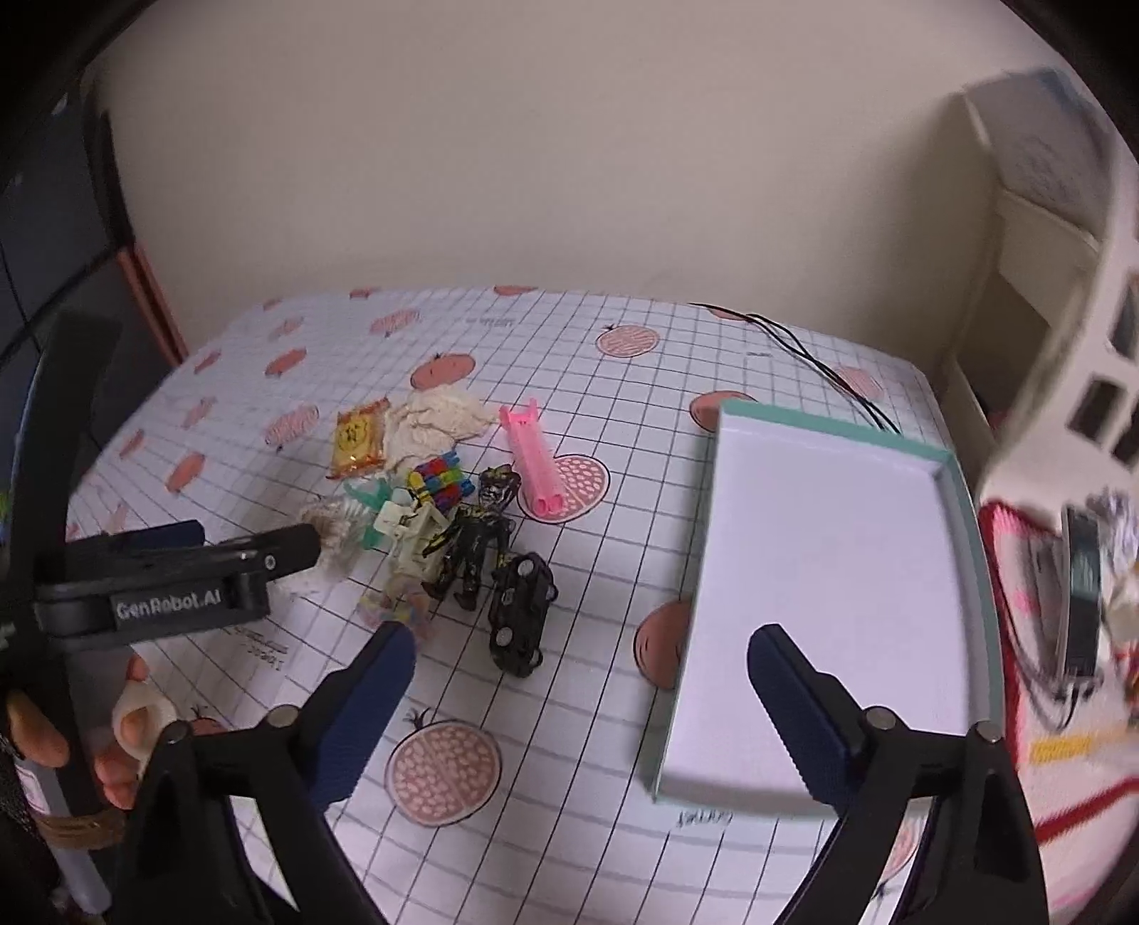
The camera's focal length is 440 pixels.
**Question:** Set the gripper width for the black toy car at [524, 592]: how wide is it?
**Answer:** 3.1 centimetres

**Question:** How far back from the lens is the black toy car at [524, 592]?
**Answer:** 23.2 centimetres

